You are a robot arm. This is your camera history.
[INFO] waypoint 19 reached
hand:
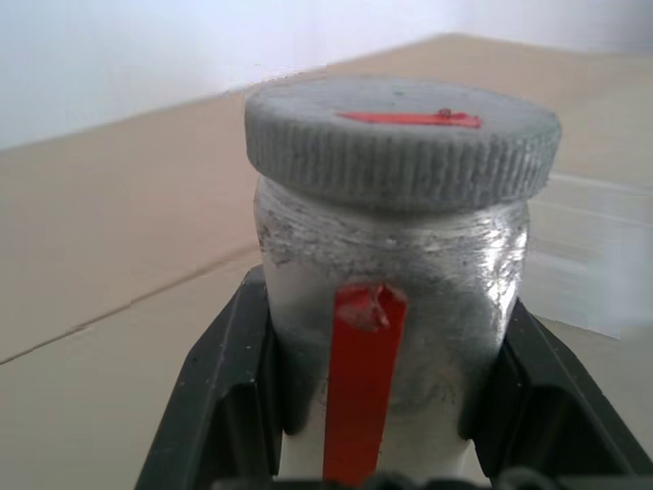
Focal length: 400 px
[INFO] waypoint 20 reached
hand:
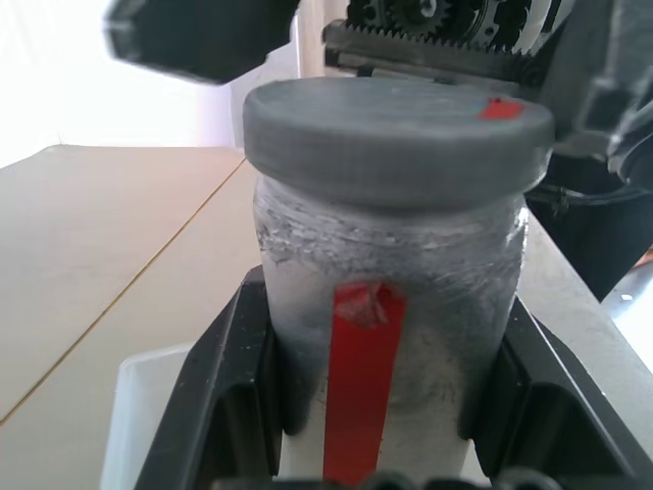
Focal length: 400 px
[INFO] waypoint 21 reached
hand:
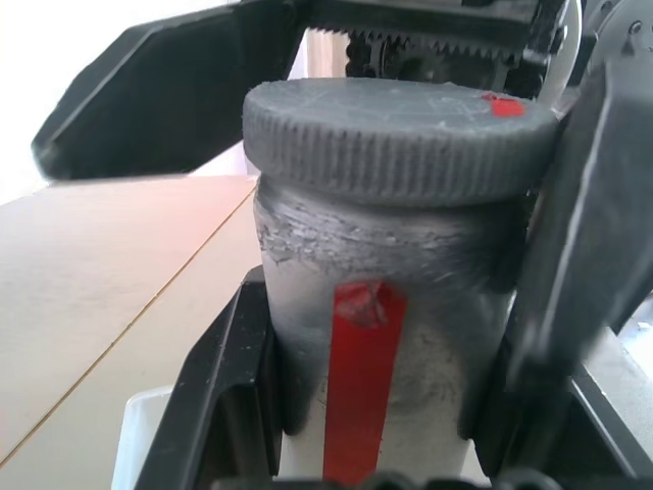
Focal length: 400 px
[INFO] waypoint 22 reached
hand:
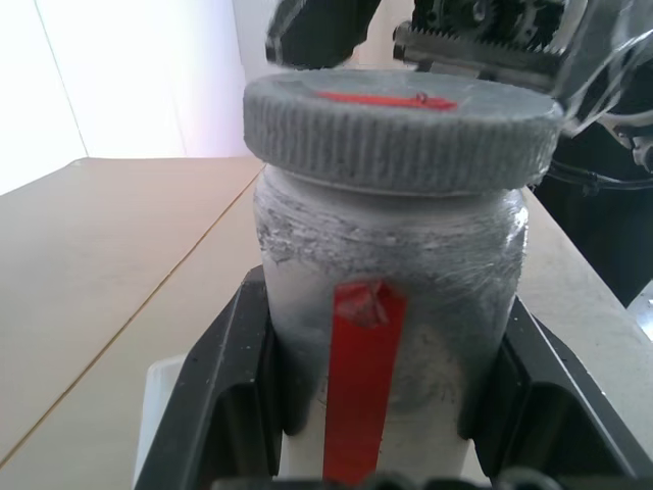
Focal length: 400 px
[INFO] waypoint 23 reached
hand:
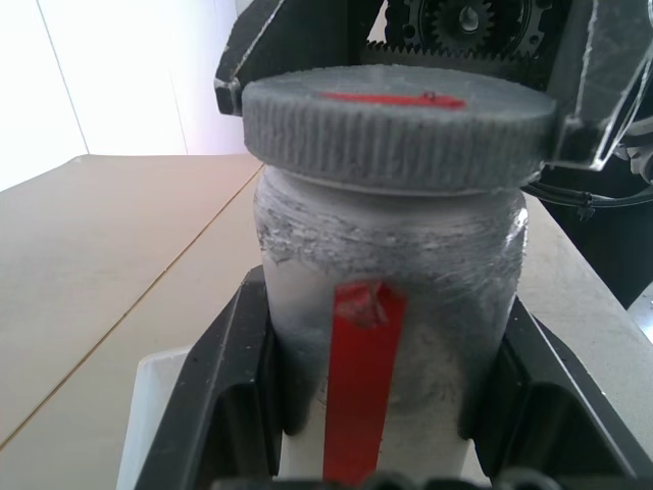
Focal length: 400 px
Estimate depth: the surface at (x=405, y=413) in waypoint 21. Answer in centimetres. 6.5 centimeters
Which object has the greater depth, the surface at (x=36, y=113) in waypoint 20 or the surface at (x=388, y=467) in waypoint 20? The surface at (x=36, y=113) in waypoint 20
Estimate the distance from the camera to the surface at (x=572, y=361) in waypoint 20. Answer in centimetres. 6.3 centimeters
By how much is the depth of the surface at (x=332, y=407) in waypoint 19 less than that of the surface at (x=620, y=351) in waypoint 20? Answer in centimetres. 20.6 centimeters
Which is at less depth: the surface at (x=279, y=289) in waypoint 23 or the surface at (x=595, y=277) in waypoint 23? The surface at (x=279, y=289) in waypoint 23
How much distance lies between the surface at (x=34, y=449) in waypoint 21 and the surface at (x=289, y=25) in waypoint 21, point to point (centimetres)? 27.8 centimeters
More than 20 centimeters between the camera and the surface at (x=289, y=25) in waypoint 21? No
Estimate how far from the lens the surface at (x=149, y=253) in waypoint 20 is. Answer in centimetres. 40.9 centimeters
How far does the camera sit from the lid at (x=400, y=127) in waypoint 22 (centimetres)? 5.0 centimeters
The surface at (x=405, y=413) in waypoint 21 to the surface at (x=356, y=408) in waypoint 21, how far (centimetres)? 0.8 centimeters
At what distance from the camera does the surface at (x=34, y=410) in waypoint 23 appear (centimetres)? 25.1 centimeters
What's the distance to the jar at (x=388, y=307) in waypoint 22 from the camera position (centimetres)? 5.5 centimeters
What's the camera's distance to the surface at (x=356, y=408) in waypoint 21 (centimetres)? 6.4 centimeters
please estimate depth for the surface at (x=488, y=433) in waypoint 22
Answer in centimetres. 7.0 centimeters
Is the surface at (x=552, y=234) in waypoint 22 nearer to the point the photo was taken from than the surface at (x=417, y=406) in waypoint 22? No
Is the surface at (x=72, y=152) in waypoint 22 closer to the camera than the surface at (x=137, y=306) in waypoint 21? No
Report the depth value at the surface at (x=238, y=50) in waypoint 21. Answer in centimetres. 7.9 centimeters
